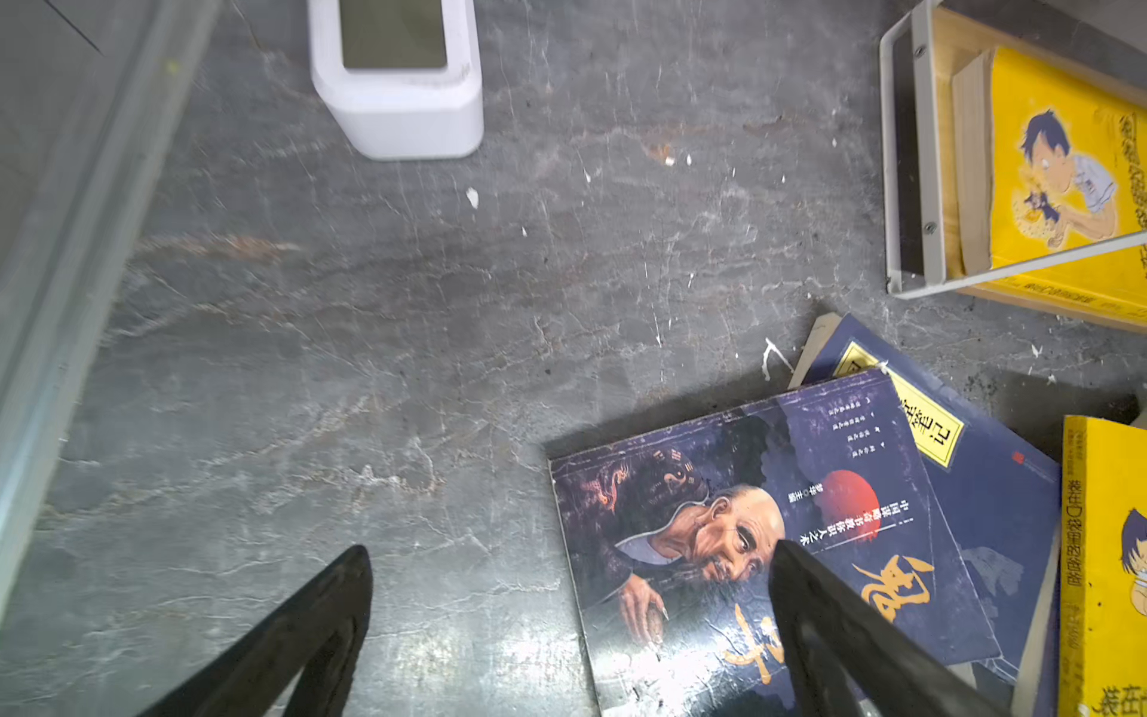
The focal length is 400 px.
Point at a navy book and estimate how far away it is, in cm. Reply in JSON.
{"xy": [678, 503], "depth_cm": 21.8}
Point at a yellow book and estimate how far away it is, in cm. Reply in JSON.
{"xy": [1049, 153], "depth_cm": 27.0}
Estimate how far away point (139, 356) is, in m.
0.187
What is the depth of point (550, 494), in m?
0.220
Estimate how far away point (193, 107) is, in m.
0.207
